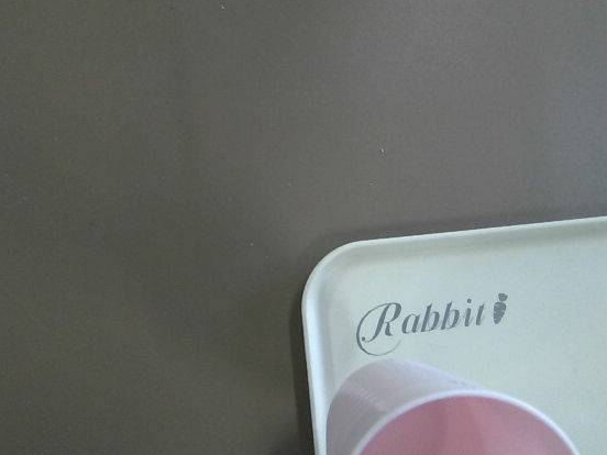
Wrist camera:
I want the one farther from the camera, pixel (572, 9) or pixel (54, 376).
pixel (572, 9)
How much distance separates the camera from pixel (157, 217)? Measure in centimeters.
27.4 cm
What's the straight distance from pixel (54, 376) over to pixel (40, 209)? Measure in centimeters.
8.8 cm
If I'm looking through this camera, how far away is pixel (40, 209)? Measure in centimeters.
26.8 cm
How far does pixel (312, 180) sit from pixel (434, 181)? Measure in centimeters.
7.0 cm
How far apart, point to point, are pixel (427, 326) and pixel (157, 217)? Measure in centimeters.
15.9 cm
